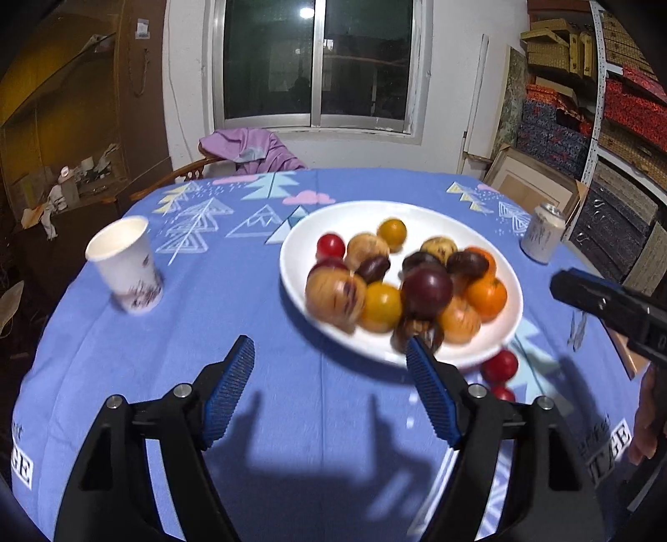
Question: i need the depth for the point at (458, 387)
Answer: 73 mm

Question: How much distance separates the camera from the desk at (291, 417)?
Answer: 157 mm

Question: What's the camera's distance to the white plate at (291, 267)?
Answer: 233 mm

